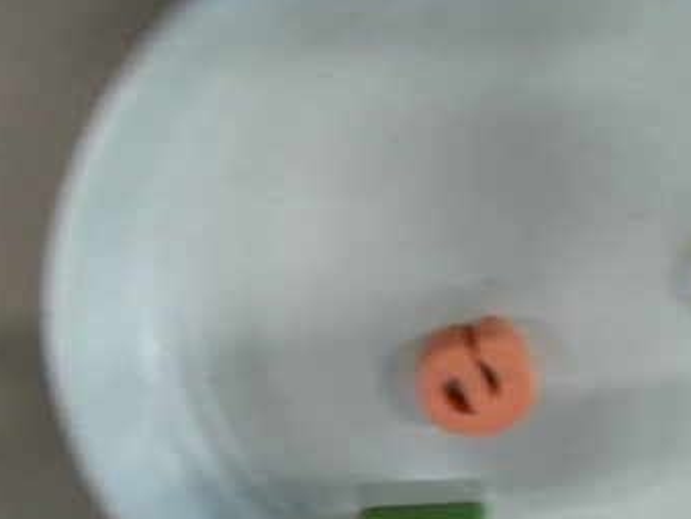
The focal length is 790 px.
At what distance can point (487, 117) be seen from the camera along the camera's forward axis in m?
0.149

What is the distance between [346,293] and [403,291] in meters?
0.012

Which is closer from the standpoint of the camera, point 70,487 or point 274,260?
point 274,260

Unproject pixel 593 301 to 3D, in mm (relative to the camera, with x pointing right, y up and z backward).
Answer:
(53, -9, -164)

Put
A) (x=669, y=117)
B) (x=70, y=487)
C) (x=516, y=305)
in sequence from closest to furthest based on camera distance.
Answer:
(x=669, y=117)
(x=516, y=305)
(x=70, y=487)

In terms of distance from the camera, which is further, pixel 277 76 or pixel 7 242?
pixel 7 242

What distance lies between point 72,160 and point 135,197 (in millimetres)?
25

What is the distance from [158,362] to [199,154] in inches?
1.82

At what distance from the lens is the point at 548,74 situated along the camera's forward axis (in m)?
0.145

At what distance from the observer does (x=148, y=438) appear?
173 millimetres

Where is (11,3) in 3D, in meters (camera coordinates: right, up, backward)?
(-0.059, 0.046, -0.154)

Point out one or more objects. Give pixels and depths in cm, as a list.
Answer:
- beige plate (203, 123): 14.8 cm

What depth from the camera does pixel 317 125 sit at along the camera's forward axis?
153 millimetres

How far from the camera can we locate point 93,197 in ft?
0.461

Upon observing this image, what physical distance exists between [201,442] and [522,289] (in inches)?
3.13

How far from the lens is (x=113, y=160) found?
139 mm

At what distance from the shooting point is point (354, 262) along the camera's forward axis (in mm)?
166

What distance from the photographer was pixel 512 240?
0.160 metres
